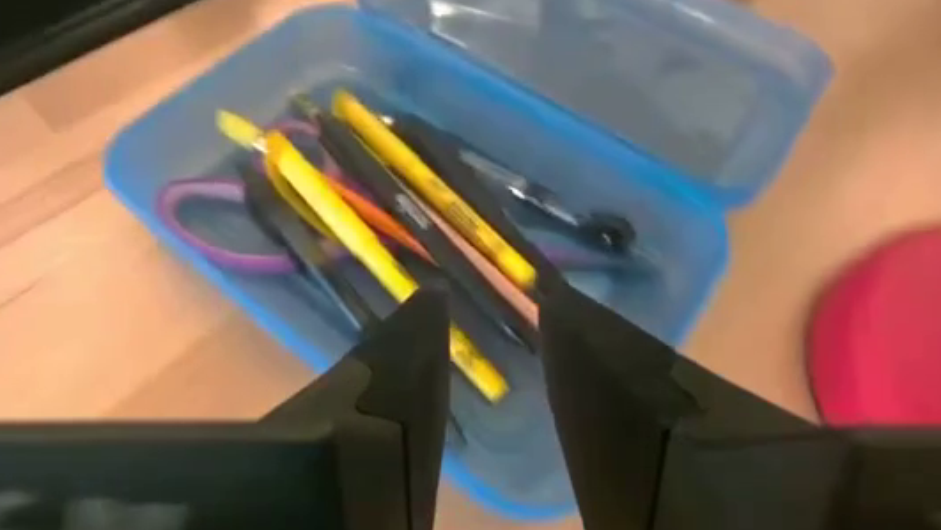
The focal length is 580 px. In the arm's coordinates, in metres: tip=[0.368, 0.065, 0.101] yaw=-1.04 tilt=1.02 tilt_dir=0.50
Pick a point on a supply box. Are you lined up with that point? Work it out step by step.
Supply box: at (477, 210)
Going straight down, the gripper lands at: (456, 466)
Gap right in the picture ~ 0.009 m
Gap up in the picture ~ 0.097 m
Picture right, in the arm's axes = (cos(yaw), sin(yaw)) = (cos(-1.04), sin(-1.04)) = (0.506, -0.862)
Picture up, in the arm's axes = (-sin(yaw), cos(yaw)) = (0.862, 0.506)
Move = gap right * picture right + gap up * picture up = 0.009 * (0.506, -0.862) + 0.097 * (0.862, 0.506) = (0.088, 0.041) m
Goal = tip + move = (0.368, 0.065) + (0.088, 0.041) = (0.456, 0.106) m
Length of the move = sqrt(0.088**2 + 0.041**2) = 0.097 m
Lined up (within 0.02 m)? 0.097 >= 0.02, so no
